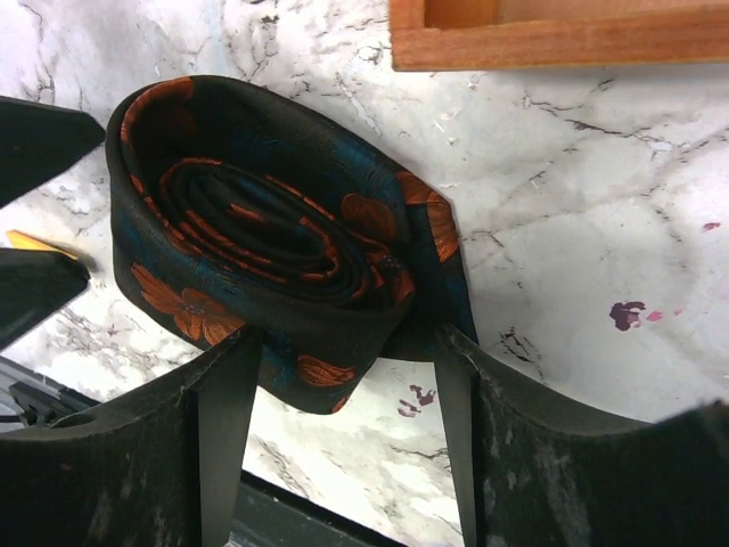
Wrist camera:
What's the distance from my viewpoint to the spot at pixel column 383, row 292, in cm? 14.0
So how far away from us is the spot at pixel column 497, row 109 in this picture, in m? 0.119
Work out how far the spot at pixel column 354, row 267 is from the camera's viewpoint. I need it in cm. 13.9
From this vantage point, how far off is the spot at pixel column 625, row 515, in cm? 4.3
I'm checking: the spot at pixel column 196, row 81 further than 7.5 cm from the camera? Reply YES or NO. YES
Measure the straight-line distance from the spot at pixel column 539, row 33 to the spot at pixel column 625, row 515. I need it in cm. 6.4
